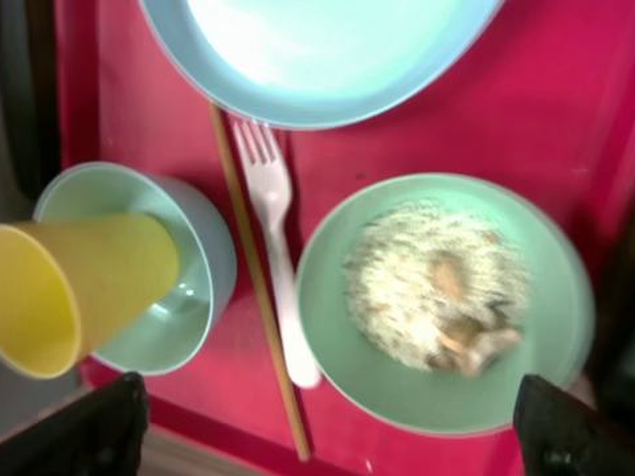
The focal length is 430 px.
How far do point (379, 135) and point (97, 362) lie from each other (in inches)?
10.13

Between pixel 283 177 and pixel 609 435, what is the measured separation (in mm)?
187

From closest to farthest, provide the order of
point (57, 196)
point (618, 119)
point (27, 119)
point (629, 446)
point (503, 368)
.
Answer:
1. point (629, 446)
2. point (618, 119)
3. point (503, 368)
4. point (57, 196)
5. point (27, 119)

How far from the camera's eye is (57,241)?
19.6cm

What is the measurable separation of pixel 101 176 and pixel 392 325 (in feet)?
0.557

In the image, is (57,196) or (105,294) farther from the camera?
(57,196)

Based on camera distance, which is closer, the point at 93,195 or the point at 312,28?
the point at 312,28

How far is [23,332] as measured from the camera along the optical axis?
0.722 ft

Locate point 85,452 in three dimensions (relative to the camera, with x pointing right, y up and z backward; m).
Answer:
(-0.039, -0.036, -0.073)

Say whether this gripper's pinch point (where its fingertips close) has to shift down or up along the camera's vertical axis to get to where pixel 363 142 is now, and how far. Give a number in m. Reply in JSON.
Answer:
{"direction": "up", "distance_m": 0.083}

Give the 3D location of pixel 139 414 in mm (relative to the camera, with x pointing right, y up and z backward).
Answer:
(-38, -38, -92)

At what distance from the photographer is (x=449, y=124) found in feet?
0.657

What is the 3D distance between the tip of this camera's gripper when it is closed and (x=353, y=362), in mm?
125

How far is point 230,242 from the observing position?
249mm

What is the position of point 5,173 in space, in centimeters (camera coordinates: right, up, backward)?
(-18.6, 3.8, -25.9)

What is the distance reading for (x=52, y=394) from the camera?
1.068 feet

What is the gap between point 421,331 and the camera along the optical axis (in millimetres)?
212

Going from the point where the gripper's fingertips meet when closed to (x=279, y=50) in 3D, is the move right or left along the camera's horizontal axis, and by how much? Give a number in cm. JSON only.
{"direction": "left", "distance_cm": 2.1}

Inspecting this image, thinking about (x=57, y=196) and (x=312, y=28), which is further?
(x=57, y=196)

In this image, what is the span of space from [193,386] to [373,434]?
0.418 ft

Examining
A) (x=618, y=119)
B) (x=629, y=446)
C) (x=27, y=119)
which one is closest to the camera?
(x=629, y=446)

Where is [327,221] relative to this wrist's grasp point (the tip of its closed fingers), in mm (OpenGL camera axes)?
(2, 42, -88)

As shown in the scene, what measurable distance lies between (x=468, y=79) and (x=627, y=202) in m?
0.085

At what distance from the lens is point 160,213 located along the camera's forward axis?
0.857 feet

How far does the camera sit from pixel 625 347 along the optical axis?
0.649 feet

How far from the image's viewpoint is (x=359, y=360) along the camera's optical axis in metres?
0.218

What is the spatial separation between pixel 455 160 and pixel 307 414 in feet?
0.591
